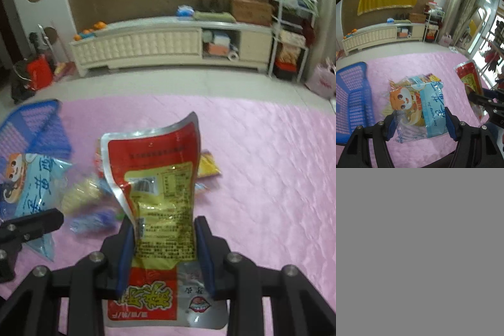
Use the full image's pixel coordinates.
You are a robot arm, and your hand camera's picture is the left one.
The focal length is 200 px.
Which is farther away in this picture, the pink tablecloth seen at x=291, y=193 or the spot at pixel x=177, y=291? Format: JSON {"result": "pink tablecloth seen at x=291, y=193"}
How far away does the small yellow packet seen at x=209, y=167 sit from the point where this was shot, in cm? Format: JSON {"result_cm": 33.1}
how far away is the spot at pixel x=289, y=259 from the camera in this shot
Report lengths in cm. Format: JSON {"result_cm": 23.9}
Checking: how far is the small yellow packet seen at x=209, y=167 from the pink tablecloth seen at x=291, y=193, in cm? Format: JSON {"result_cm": 16.7}
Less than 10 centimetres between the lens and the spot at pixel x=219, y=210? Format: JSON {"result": false}
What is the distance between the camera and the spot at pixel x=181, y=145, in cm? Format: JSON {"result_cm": 13.0}
